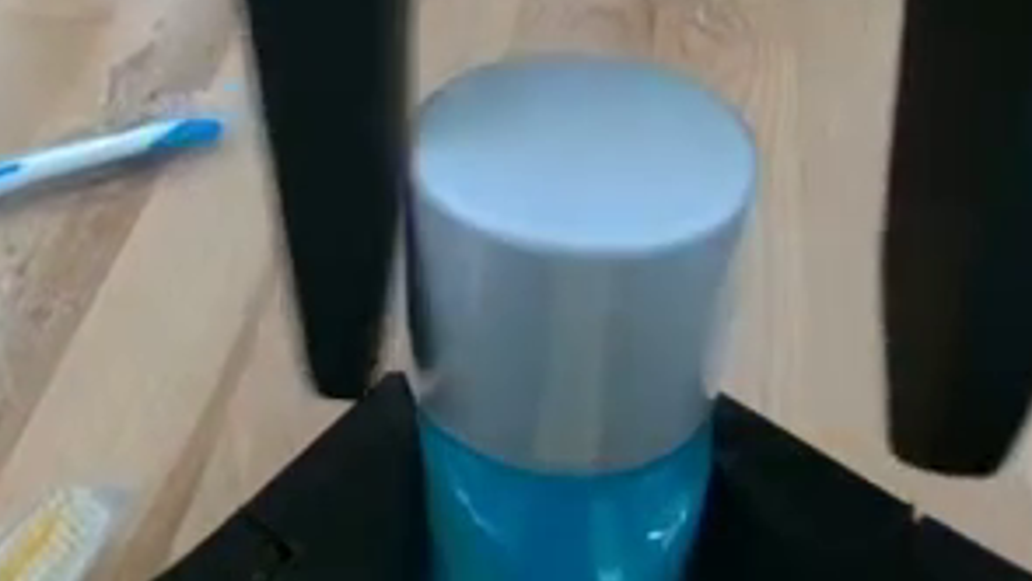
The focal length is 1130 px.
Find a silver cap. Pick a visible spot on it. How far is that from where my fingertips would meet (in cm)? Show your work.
Where the fingertips would meet: pixel (535, 414), depth ≈ 10.9 cm
Silver cap: pixel (578, 152), depth ≈ 7.4 cm
Forward = object depth − fingertip depth = 7.4 − 10.9 = -3.5 cm
Right of the fingertips ≈ 0.0 cm
Down from the fingertips ≈ -2.3 cm
Distance = √(forward² + right² + down²) = √((-3.5)² + 0.0² + (-2.3)²) = 4.2 cm
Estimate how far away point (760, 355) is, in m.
0.284
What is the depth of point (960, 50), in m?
0.081
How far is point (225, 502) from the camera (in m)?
0.259
